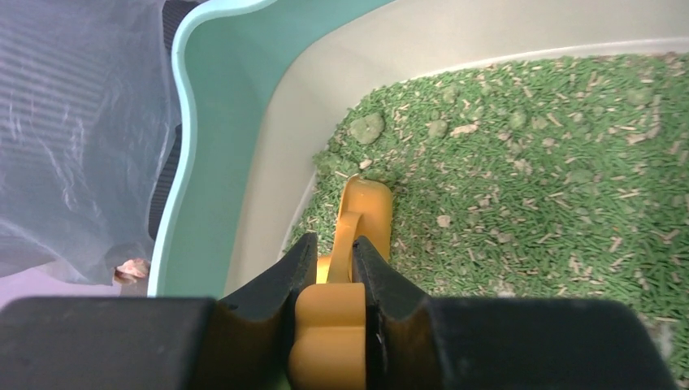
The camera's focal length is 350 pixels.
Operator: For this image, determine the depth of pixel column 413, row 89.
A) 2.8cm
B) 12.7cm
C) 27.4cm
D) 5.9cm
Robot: C) 27.4cm
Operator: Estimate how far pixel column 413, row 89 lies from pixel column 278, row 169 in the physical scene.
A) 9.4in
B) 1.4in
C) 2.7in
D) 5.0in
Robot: D) 5.0in
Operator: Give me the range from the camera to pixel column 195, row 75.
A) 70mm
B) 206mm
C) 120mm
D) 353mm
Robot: B) 206mm
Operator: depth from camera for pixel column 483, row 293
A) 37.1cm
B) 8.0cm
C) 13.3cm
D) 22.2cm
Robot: D) 22.2cm
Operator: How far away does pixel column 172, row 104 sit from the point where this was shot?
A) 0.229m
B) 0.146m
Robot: A) 0.229m
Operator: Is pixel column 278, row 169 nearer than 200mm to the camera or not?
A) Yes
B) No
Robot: B) No
